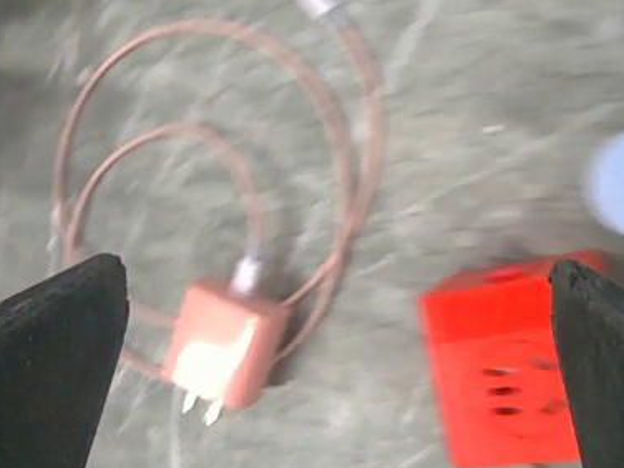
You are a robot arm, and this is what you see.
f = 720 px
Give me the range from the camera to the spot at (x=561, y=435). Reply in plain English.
The camera sees the spot at (x=561, y=435) at a depth of 225mm.
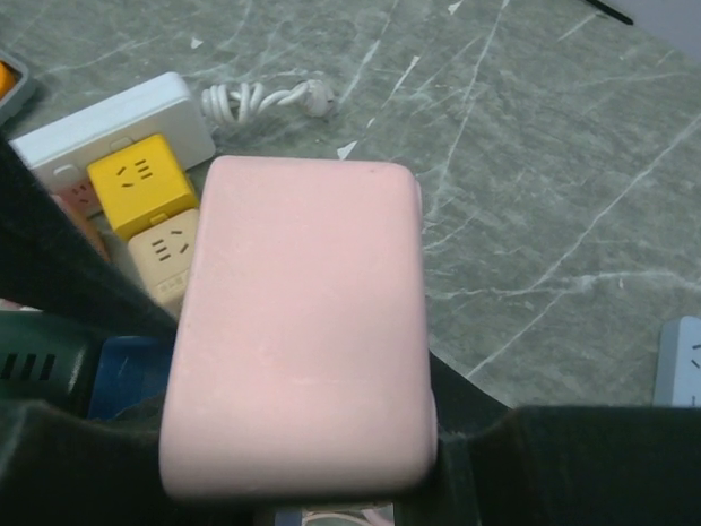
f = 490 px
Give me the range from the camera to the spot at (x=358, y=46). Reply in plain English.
The camera sees the spot at (x=358, y=46) at a depth of 463mm.
